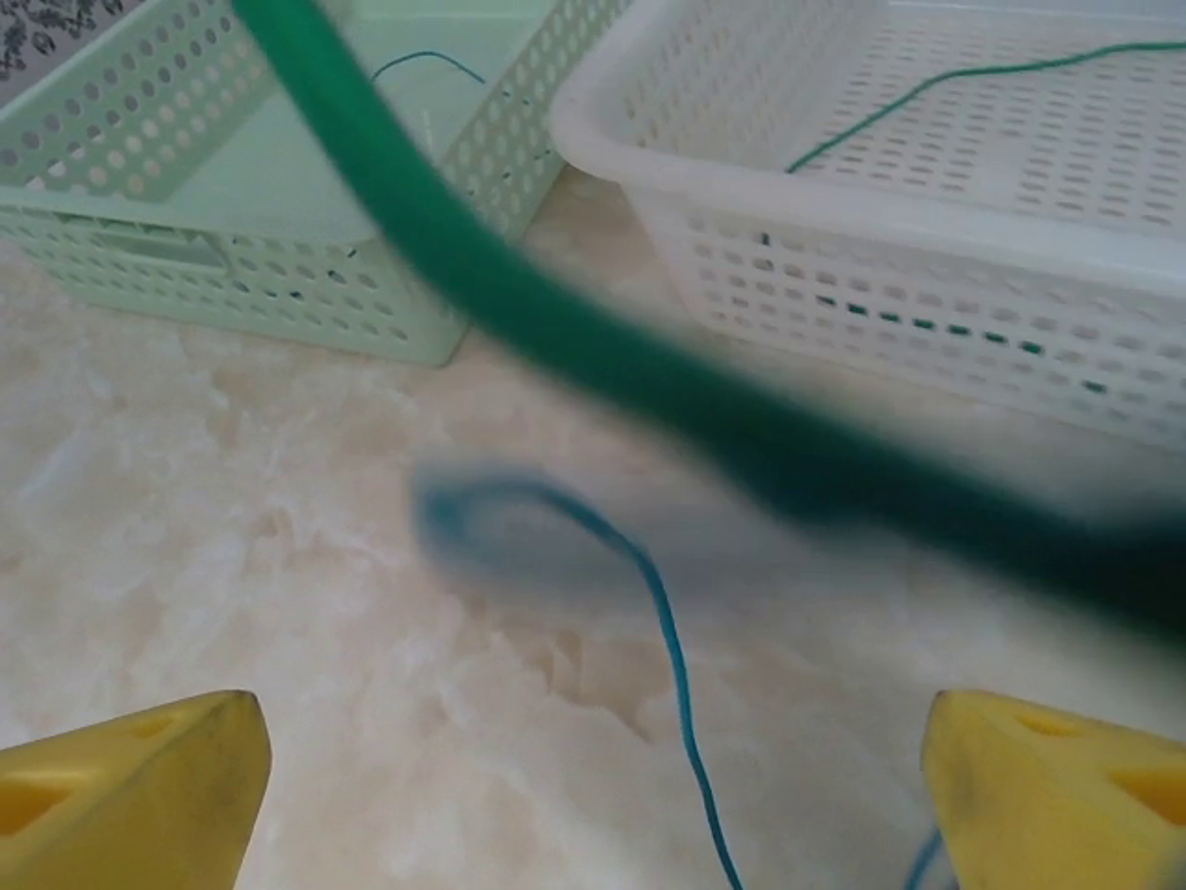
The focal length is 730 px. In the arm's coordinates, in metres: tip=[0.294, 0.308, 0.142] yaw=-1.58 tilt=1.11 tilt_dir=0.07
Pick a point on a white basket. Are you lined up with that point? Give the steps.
White basket: at (986, 249)
Going straight down, the gripper lands at: (679, 872)
Gap right in the picture ≈ 0.088 m
Gap up in the picture ≈ 0.110 m
Picture right, in the arm's axes = (cos(yaw), sin(yaw)) = (cos(-1.58), sin(-1.58)) = (-0.009, -1.000)
Picture up, in the arm's axes = (-sin(yaw), cos(yaw)) = (1.000, -0.009)
Move = gap right × picture right + gap up × picture up = 0.088 × (-0.009, -1.000) + 0.110 × (1.000, -0.009) = (0.109, -0.089) m
Goal = tip + move = (0.294, 0.308) + (0.109, -0.089) = (0.403, 0.219) m
Distance to move = √(0.109² + (-0.089)²) = 0.141 m
Lined up (within 0.02 m)? 0.141 ≥ 0.02, so no
